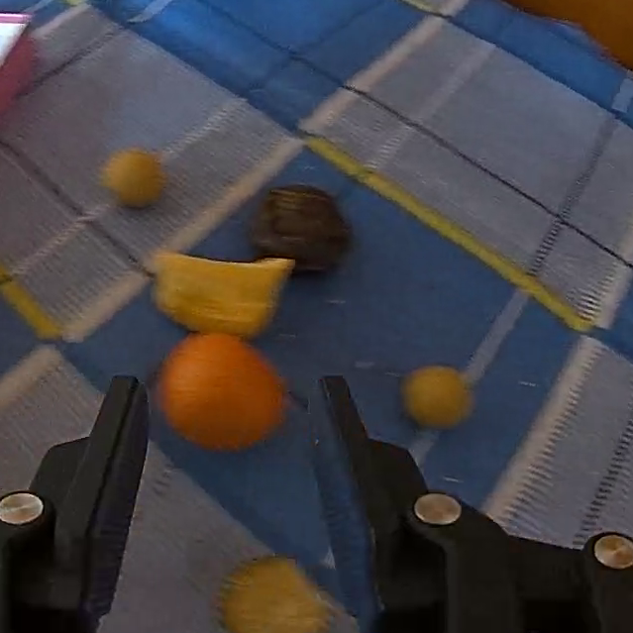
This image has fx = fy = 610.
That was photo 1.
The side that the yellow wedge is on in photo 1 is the left.
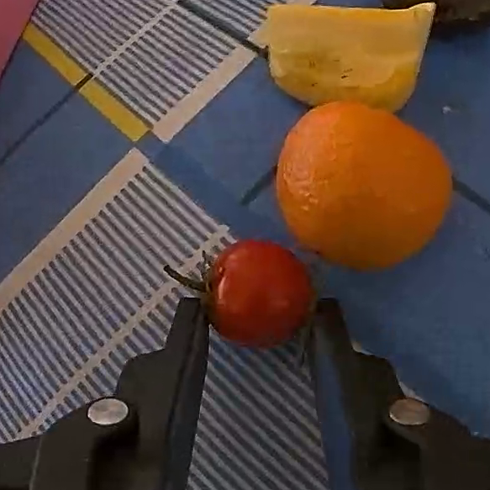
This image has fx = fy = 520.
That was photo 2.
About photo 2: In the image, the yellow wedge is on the right.
